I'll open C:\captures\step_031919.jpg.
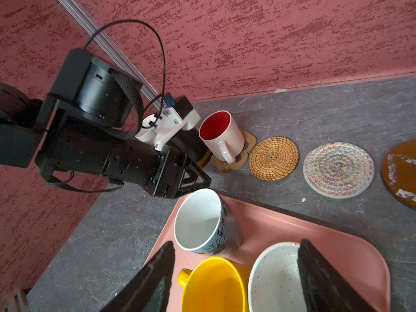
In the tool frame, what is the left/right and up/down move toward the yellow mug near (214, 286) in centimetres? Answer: left by 2.5, then down by 17.8
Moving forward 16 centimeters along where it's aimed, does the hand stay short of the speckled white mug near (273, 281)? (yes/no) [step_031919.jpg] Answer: No.
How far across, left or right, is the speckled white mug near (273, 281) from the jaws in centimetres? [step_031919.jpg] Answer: right by 5.6
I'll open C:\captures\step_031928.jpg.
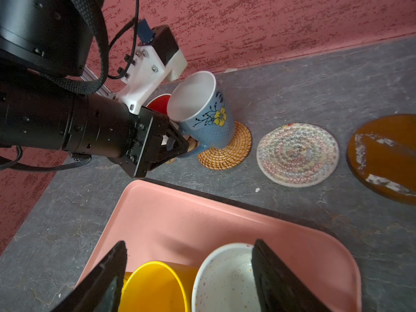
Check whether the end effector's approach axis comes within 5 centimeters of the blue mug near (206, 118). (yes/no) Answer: Yes.
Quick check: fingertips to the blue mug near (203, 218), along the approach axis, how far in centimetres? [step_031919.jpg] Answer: 15.0
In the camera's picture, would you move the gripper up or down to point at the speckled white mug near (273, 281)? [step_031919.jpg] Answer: down
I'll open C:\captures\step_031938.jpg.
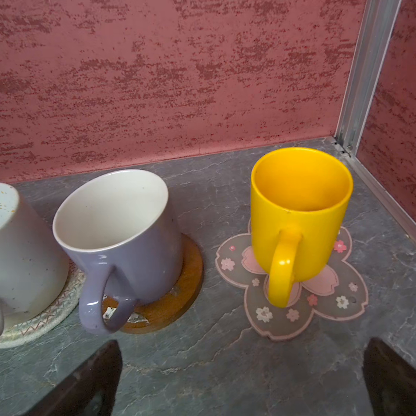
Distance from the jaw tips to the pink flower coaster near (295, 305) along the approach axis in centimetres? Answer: 10.9
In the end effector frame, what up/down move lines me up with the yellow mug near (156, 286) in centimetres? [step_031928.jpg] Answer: down by 14.3
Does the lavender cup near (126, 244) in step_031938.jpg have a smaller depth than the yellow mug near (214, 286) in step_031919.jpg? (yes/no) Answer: Yes.
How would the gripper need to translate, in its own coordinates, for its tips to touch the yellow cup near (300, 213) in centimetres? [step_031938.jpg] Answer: right by 4.6, then up by 0.9, then forward by 9.5
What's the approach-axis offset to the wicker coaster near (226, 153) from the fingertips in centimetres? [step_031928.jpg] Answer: 22.6
